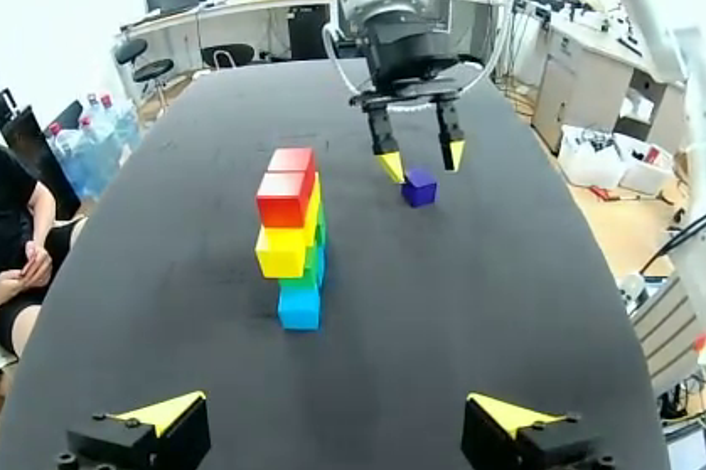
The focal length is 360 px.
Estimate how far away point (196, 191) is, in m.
0.439
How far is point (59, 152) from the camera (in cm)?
143.7
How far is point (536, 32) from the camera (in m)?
1.731
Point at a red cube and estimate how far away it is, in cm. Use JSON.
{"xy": [282, 196], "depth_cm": 23.8}
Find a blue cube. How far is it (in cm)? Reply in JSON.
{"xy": [297, 304], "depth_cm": 28.5}
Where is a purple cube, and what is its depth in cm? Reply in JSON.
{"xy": [422, 186], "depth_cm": 37.3}
